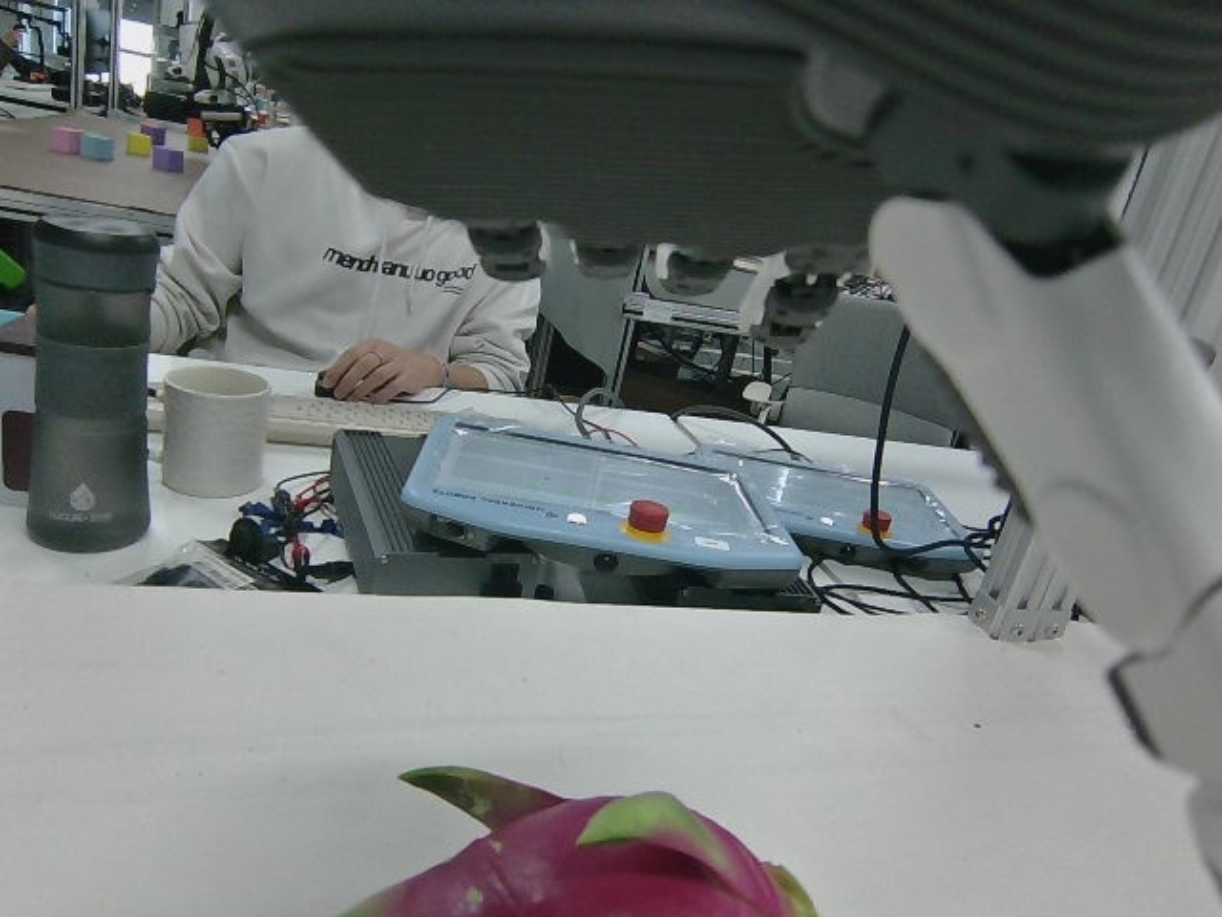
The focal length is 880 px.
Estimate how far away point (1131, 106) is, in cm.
6.3
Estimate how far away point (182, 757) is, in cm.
36.3
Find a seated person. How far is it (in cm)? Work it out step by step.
Pixel: (344, 268)
Opposite edges: (175, 225), (532, 316)
Size in pixels = √((532 − 175)² + (316 − 225)²) = 368 px
Real size ≈ 55.1 cm
Depth = focal length × real size / size in pixels = 880 × 55.1 / 368 = 131.8 cm
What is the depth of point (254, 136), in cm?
128.5
